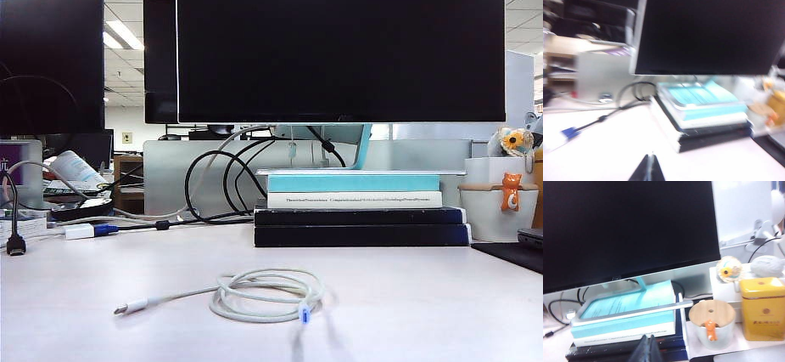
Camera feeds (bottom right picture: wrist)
Compute the norm of the vector from the spot at pixel (638,347) to the white cup located at (711,329).
A: 15.8 centimeters
B: 29.1 centimeters
-> B
Range to the yellow tin located at (763,307)?
A: 119.5 centimeters
B: 53.7 centimeters
C: 36.0 centimeters
D: 80.1 centimeters
-> C
What's the distance from my viewpoint to the white cup located at (711,329)?
A: 153.7 centimeters
B: 72.6 centimeters
C: 34.3 centimeters
-> C
Is the spot at pixel (773,215) or the spot at pixel (680,250) the nearer one?
A: the spot at pixel (680,250)
B: the spot at pixel (773,215)
-> A
Is the spot at pixel (544,207) less than 16 centimeters away from where the picture was taken?
A: Yes
B: No
-> B
